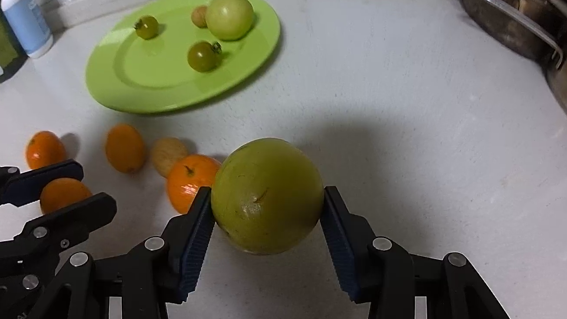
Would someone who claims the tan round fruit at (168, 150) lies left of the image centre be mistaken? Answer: No
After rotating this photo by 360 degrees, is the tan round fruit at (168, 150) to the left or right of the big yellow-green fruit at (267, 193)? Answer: Left
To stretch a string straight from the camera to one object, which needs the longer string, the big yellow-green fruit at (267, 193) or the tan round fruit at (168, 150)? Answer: The tan round fruit
